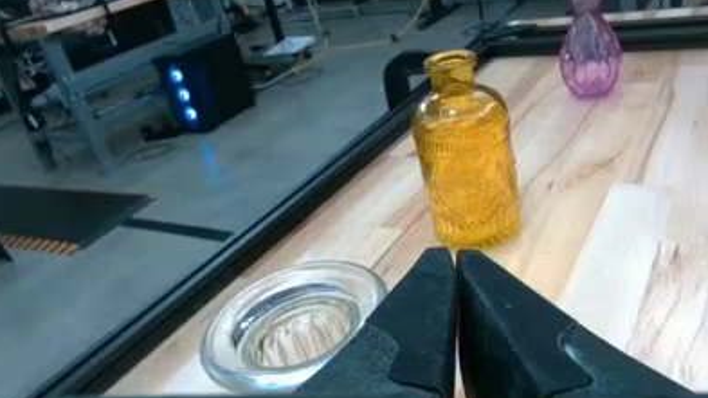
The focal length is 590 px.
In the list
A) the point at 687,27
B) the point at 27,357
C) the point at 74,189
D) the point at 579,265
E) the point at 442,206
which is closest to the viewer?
the point at 579,265

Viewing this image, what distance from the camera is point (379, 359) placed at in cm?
6.6

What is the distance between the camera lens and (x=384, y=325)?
7.5 cm

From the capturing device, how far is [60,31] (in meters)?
3.120

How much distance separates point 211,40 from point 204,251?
5.591 feet

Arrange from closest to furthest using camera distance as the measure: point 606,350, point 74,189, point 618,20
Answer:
point 606,350 → point 618,20 → point 74,189

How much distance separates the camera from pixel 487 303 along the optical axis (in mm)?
81

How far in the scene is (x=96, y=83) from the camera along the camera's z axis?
3.314 m

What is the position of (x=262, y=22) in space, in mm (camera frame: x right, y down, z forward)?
(-825, -1607, 5323)

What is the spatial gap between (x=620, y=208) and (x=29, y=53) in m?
3.790

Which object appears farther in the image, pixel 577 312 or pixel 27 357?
pixel 27 357

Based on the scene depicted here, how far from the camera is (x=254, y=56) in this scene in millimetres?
4499

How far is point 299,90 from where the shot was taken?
12.990 feet

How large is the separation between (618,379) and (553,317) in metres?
0.016

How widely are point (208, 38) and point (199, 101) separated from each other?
0.398 metres

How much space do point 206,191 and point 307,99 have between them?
117.0cm

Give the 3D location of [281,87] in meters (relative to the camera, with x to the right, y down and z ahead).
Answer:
(-0.499, -0.789, 4.143)

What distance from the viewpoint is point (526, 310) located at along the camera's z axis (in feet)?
0.255

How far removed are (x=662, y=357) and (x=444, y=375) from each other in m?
0.265

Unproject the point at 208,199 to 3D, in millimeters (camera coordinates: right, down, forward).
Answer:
(-673, -2, 2781)

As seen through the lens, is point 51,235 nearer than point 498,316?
No

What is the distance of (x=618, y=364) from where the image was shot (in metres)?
0.062

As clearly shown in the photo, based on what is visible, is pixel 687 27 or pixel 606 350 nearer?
pixel 606 350
